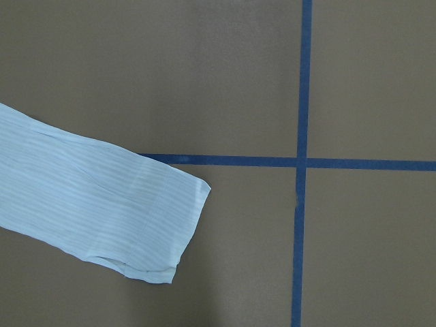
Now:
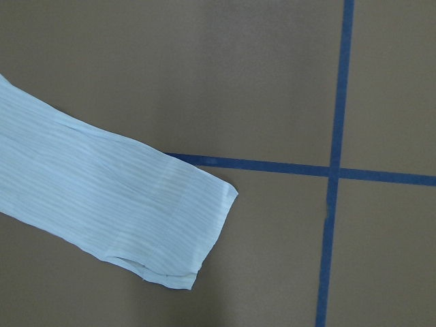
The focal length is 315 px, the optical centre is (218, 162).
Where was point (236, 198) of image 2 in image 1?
[210, 193]
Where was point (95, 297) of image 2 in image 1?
[80, 296]
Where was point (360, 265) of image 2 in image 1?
[331, 250]
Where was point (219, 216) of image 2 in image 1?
[194, 211]
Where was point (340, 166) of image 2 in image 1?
[307, 156]
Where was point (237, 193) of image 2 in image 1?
[210, 188]
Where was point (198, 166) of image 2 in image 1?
[172, 165]
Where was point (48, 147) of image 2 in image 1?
[26, 155]
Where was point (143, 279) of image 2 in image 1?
[125, 276]
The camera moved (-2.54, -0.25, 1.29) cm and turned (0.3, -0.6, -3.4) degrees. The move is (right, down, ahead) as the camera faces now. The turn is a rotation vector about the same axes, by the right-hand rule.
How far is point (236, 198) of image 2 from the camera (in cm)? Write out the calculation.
Same point in image 1: (210, 193)
Lens distortion: small
Corrected for the turn = (210, 193) rotated by (-0.3, 0.6, 3.4) degrees = (211, 194)
Disparity in x = 211 - 236 = -25 px
Pixels from centre = 211 - 218 = -7 px
Depth = (focal length × move right - pixels from centre × move ahead) / disparity = (315 × (-2.54) - (-7) × 1.29) / (-25) = (-800.1 - (-9.03)) / (-25) = -791.07 / (-25) = 31.6 cm
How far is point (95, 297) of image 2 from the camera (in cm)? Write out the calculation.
Same point in image 1: (80, 296)
Lens distortion: small
Corrected for the turn = (80, 296) rotated by (-0.3, 0.6, 3.4) degrees = (76, 289)
Disparity in x = 76 - 95 = -19 px
Pixels from centre = 76 - 218 = -142 px
Depth = (focal length × move right - pixels from centre × move ahead) / disparity = (315 × (-2.54) - (-142) × 1.29) / (-19) = (-800.1 - (-183.18)) / (-19) = -616.92 / (-19) = 32.5 cm
